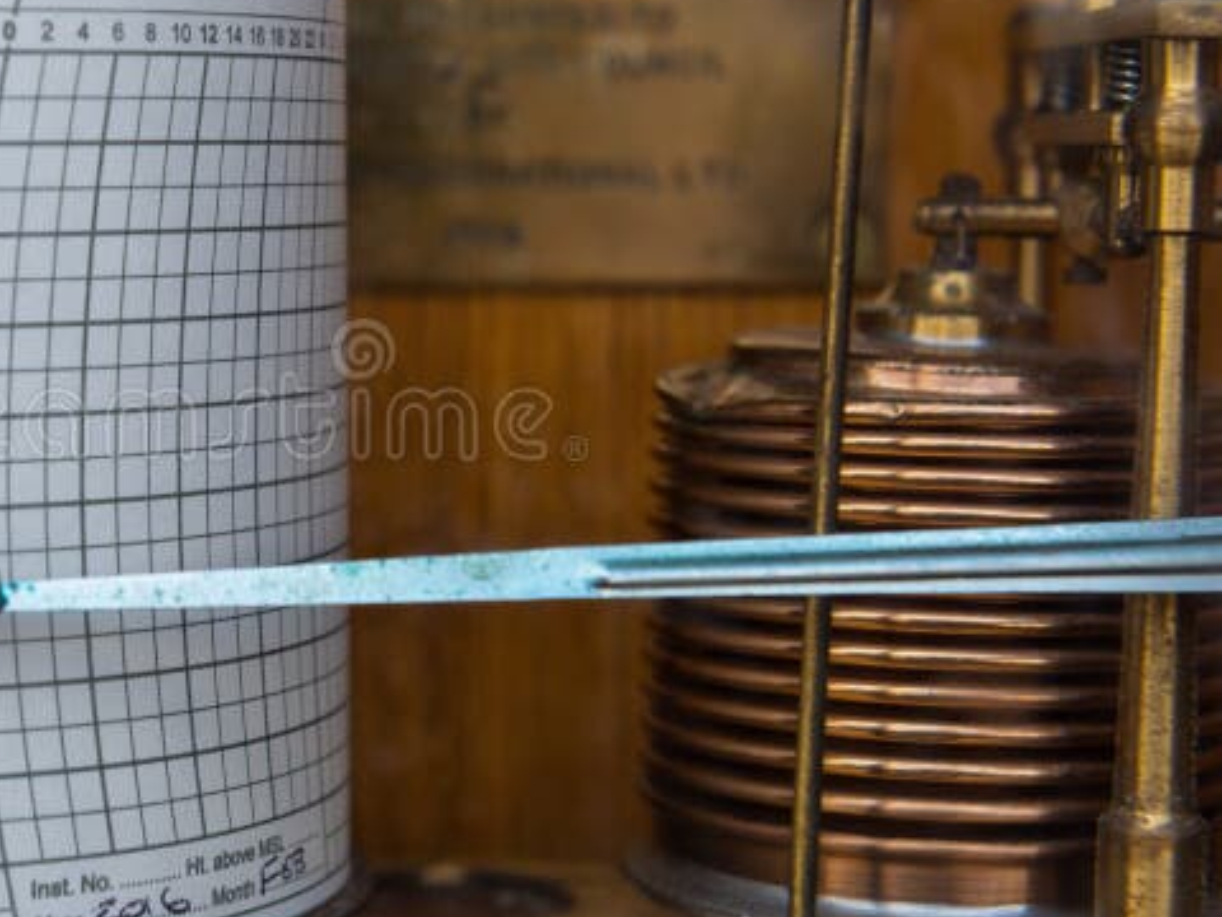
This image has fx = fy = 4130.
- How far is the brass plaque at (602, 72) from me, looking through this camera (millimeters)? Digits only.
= 422
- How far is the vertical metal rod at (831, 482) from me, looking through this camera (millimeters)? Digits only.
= 378
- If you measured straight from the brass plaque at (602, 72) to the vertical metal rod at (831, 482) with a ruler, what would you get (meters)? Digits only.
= 0.06
